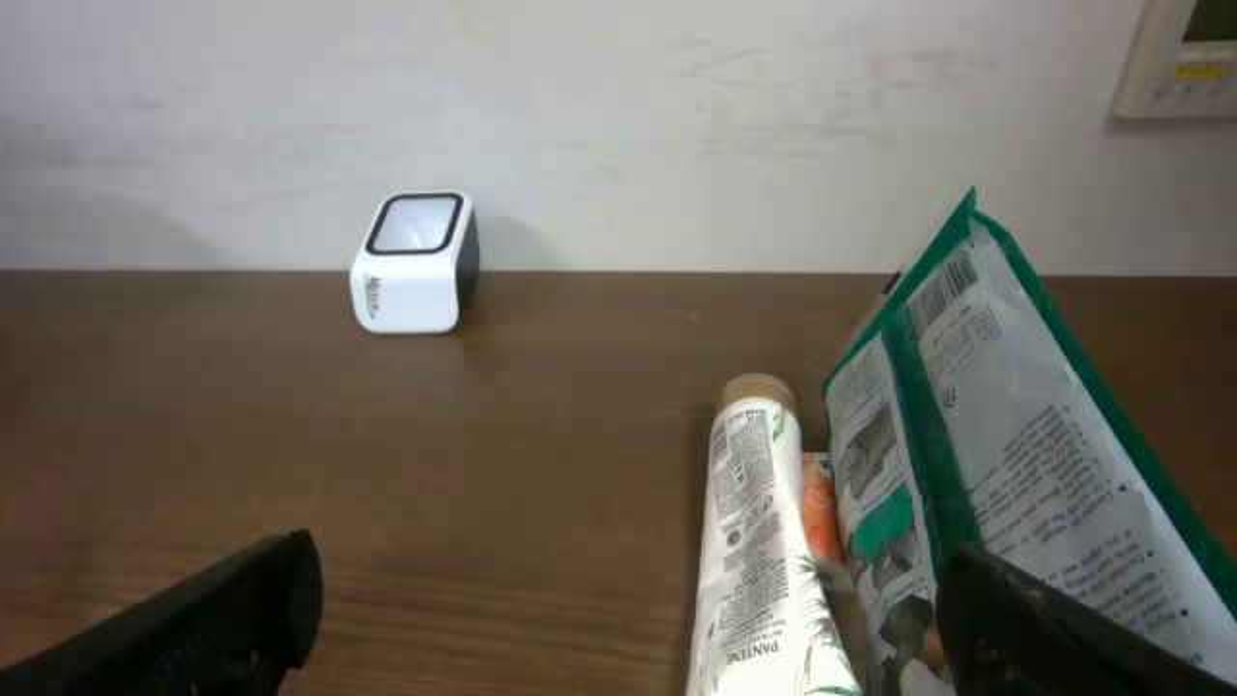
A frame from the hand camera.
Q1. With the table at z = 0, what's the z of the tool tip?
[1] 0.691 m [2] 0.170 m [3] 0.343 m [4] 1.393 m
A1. 2

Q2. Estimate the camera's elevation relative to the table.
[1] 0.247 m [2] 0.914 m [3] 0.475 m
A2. 1

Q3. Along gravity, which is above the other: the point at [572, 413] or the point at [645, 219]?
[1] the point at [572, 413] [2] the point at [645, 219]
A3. 2

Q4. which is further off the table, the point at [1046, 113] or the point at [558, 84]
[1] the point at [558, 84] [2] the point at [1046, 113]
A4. 1

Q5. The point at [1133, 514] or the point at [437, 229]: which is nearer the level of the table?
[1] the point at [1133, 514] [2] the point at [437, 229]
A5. 2

